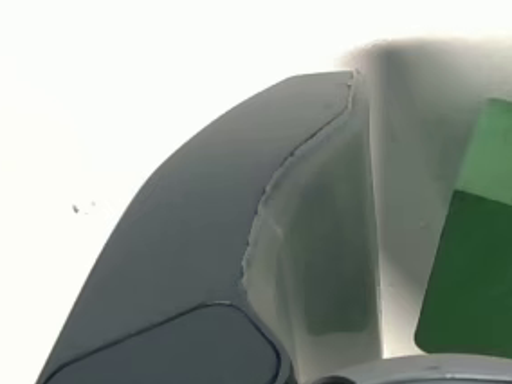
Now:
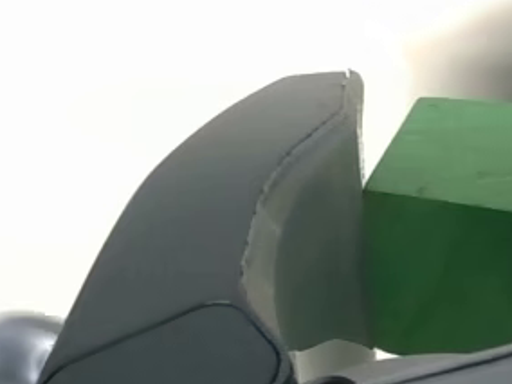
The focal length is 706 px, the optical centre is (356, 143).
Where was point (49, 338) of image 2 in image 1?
out of view
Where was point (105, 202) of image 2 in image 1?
hidden
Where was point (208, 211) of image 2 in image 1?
on the gripper
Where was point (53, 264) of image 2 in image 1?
out of view
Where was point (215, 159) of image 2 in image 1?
on the gripper
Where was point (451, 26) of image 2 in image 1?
out of view
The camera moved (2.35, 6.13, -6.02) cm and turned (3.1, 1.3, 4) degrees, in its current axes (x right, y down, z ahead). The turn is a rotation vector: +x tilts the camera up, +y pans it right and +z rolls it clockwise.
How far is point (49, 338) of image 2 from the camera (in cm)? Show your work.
In image 1: out of view, so can't triangulate
Estimated depth ≈ 32.3 cm
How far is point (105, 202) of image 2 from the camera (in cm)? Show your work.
In image 1: hidden, so can't triangulate
Estimated depth ≈ 29.3 cm
